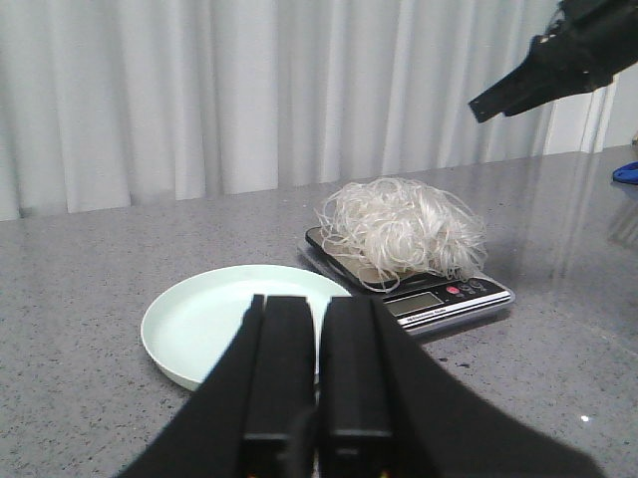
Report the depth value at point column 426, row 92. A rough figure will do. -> 93 centimeters
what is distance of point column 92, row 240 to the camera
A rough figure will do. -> 60 centimeters
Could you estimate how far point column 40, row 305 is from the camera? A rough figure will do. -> 46 centimeters
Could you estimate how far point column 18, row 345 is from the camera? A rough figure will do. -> 40 centimeters
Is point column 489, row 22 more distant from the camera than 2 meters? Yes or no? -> No
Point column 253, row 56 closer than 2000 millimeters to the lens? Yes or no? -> Yes
